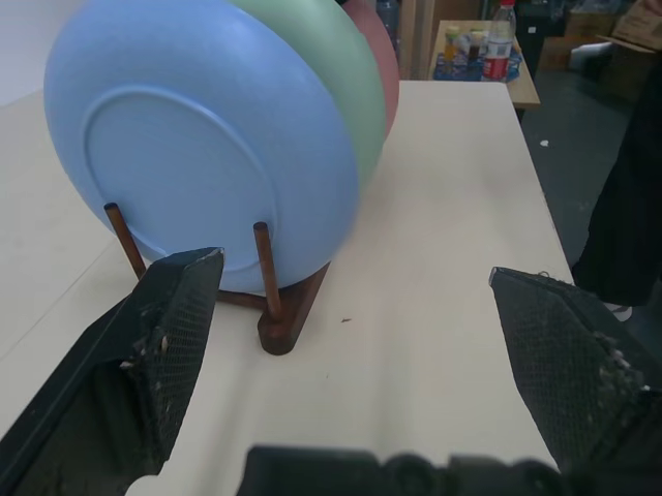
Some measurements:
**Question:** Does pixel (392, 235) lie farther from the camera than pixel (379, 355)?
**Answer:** yes

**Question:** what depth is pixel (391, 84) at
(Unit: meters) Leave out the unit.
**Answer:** 0.272

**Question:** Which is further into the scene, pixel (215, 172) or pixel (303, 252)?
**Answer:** pixel (303, 252)

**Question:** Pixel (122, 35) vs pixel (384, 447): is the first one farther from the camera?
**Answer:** no

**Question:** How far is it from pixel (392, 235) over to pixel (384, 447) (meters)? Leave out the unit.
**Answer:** 0.171

